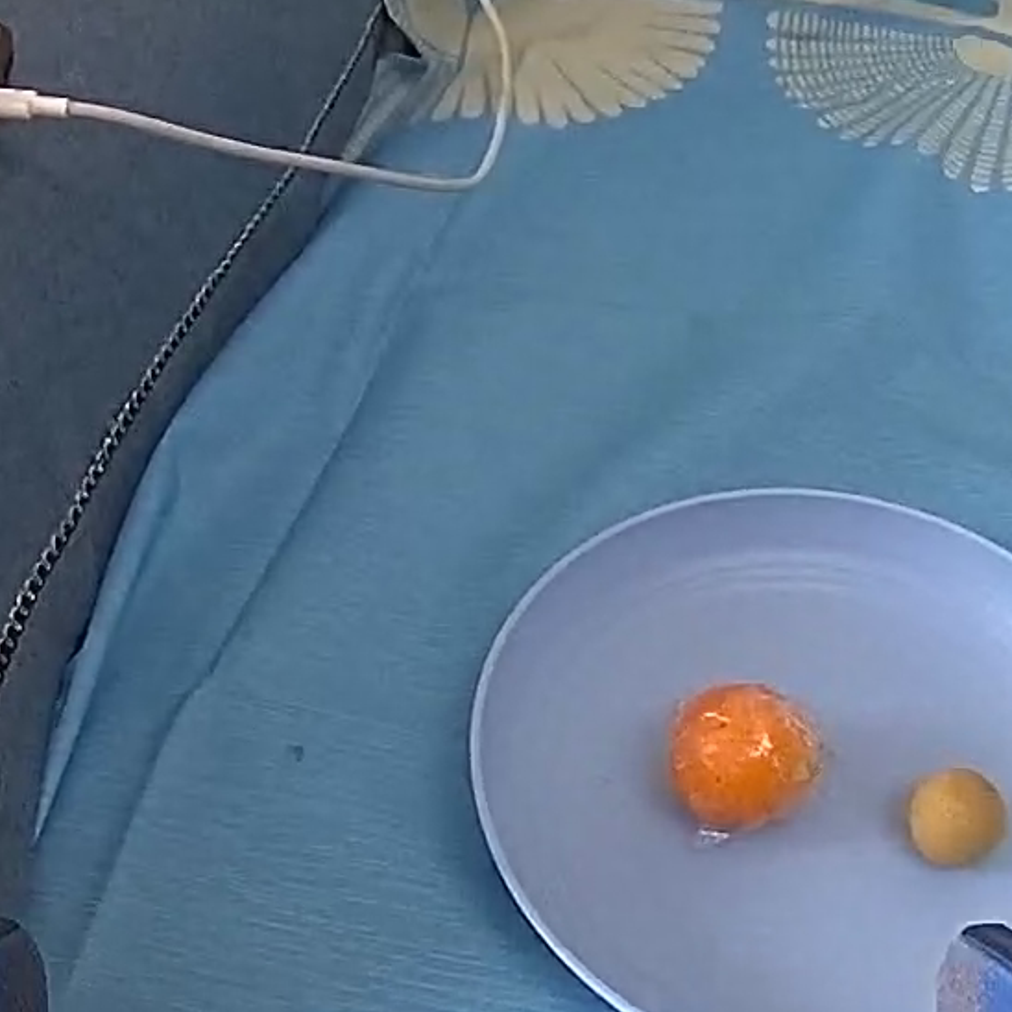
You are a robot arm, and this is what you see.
A gripper closing on the peeled tangerine at (748,756) needs an opening of about 0.04 metres.
The depth at the yellow fruit at (955,806) is 0.35 metres.
From the viewpoint of this photo, the peeled tangerine at (748,756) is 0.35 metres away.
